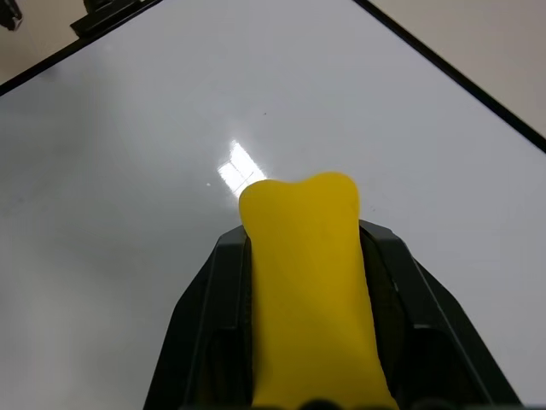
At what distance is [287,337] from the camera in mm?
71

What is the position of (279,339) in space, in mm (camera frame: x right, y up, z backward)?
(2, -29, -71)

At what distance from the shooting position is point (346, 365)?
6.9 cm

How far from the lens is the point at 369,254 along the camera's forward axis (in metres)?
0.078

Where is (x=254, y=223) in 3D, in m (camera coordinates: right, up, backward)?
(-0.003, -0.005, -0.084)

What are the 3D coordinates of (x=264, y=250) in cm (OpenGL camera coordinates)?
(-0.1, -1.1, -8.0)

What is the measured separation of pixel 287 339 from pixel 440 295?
0.105 ft

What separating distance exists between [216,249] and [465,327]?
0.052 metres

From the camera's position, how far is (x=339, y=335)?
0.072 meters

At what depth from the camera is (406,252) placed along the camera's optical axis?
7.3 centimetres

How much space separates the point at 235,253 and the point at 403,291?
35 millimetres

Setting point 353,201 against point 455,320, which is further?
point 353,201

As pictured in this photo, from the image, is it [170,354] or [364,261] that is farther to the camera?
[364,261]

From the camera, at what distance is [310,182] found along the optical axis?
0.306 ft

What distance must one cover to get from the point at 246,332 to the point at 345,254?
1.19 inches

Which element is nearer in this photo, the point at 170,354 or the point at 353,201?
the point at 170,354

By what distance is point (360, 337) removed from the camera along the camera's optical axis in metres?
0.072

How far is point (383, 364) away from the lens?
68 mm

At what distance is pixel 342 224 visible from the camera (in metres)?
0.082

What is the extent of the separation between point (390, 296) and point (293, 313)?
21 mm
